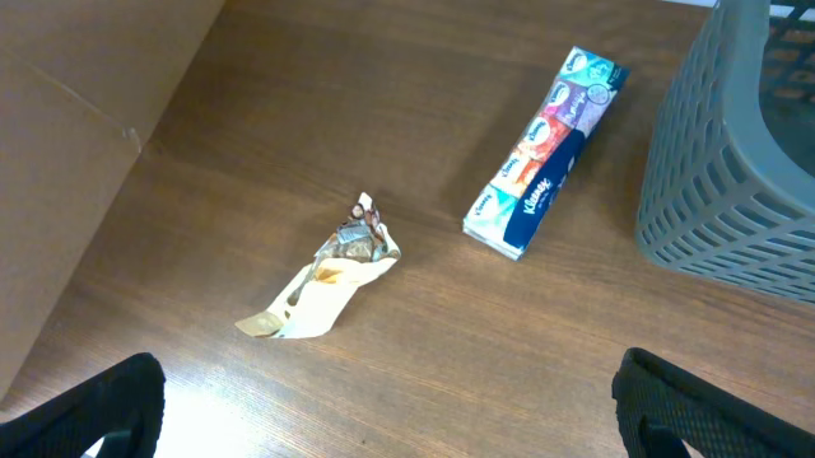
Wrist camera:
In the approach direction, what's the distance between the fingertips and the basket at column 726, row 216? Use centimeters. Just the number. 18.5
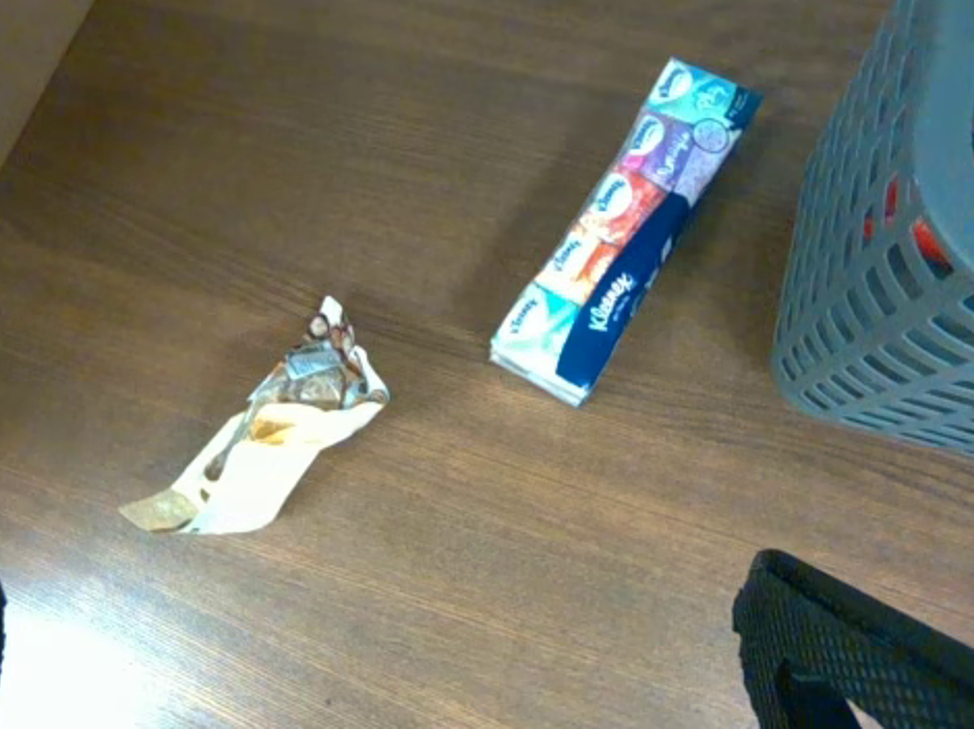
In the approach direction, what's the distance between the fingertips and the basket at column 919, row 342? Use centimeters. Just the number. 19.2
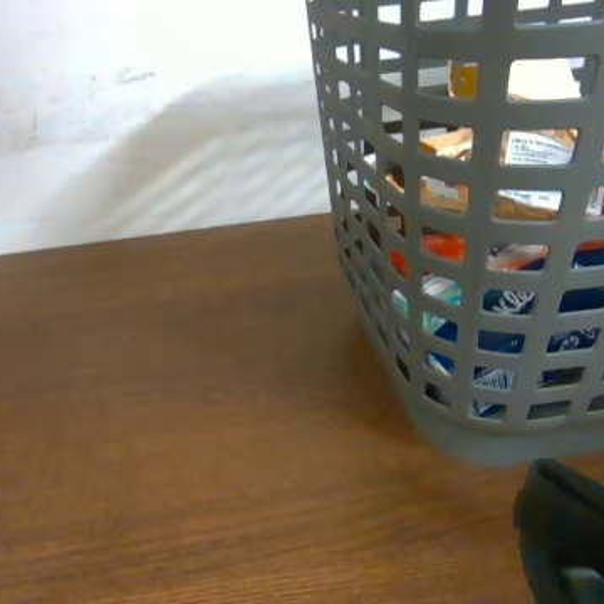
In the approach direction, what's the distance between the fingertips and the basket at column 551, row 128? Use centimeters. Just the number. 11.5
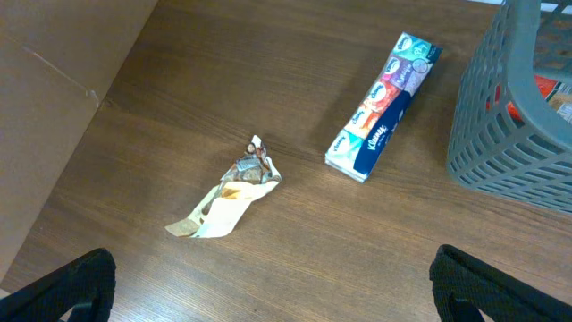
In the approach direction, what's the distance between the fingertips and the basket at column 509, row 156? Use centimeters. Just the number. 19.3
